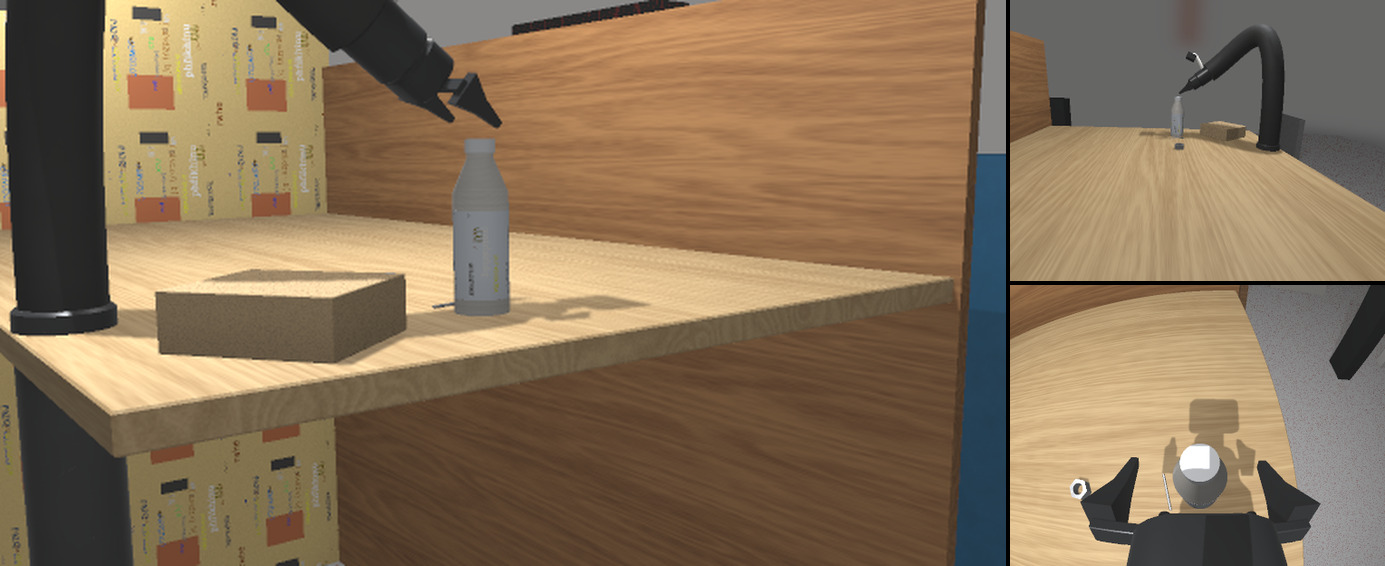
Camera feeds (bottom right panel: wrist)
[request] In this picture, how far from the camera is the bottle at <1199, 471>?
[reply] I'd estimate 0.150 meters.
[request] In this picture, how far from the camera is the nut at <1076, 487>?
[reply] I'd estimate 0.298 meters.
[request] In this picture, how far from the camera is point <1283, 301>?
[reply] I'd estimate 2.127 meters.
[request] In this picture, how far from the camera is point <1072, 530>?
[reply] I'd estimate 0.271 meters.
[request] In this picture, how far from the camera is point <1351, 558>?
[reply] I'd estimate 0.949 meters.
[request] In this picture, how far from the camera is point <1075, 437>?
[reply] I'd estimate 0.348 meters.
